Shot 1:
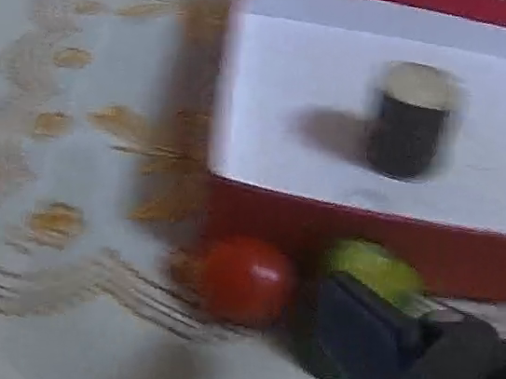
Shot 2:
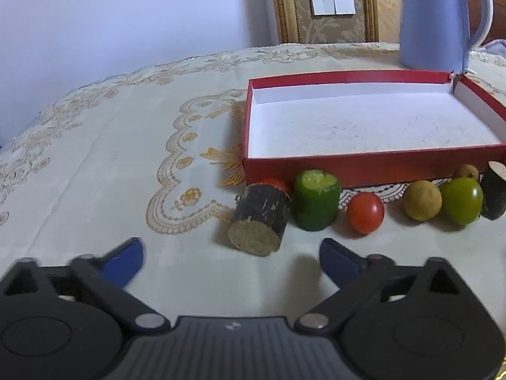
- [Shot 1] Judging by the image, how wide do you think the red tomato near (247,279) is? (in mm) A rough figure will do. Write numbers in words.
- thirty millimetres
